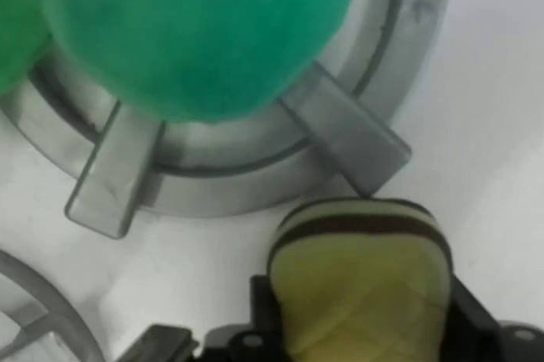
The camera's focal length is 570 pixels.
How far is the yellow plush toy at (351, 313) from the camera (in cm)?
14.7
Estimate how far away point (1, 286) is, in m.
0.181
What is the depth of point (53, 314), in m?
0.185
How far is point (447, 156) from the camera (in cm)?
16.9
